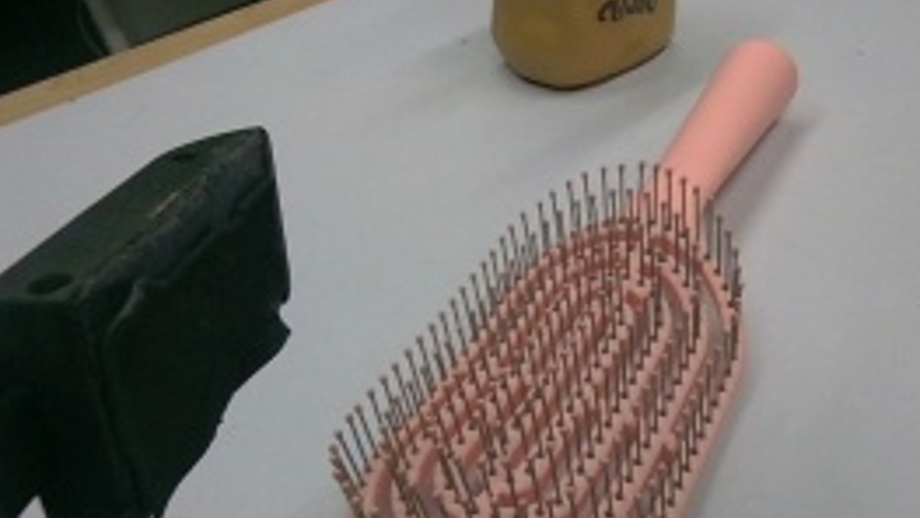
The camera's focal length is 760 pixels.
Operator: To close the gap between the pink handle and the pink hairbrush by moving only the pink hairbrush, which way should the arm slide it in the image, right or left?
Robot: right
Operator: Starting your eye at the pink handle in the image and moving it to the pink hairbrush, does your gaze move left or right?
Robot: left
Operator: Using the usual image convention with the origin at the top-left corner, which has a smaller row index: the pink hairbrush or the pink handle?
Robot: the pink handle
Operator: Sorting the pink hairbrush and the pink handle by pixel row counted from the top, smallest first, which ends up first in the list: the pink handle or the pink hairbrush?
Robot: the pink handle
